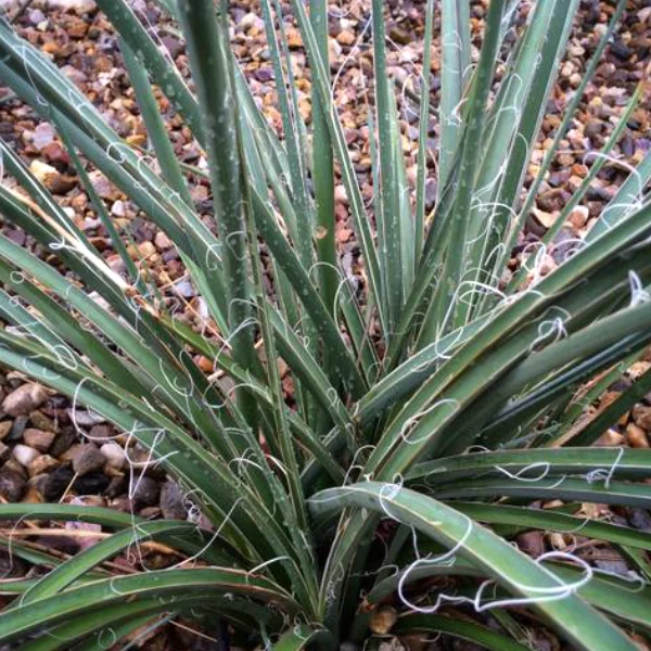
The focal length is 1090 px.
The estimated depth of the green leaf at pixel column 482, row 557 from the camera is 64.3 centimeters.
